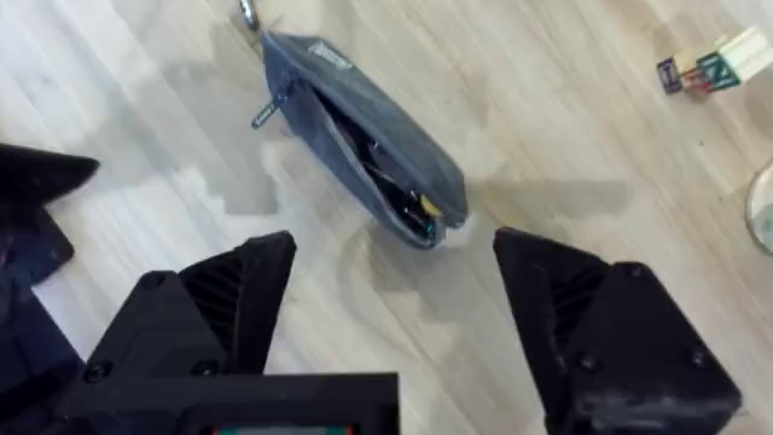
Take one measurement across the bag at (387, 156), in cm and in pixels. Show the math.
Physical size ≈ 22.6 cm
Opposite edges: (264, 64), (467, 217)
Size in pixels = √((467 - 264)² + (217 - 64)²) = 254 px
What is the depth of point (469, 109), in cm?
42.1
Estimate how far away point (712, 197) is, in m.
0.402
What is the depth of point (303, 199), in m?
0.445
